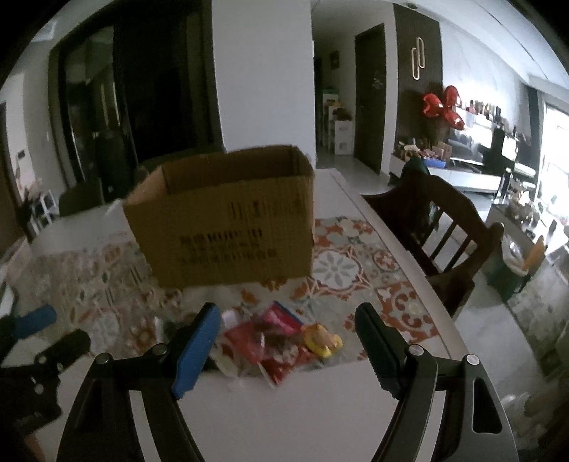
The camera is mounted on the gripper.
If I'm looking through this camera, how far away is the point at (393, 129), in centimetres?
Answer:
201.8 cm
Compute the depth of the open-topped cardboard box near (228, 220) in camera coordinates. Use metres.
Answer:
0.234 m
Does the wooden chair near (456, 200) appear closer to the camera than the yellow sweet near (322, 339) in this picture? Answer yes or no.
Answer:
no
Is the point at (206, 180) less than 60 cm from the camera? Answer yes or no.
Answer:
yes
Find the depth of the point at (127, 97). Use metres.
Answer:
1.000 m
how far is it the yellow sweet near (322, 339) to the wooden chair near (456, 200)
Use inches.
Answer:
17.2 in
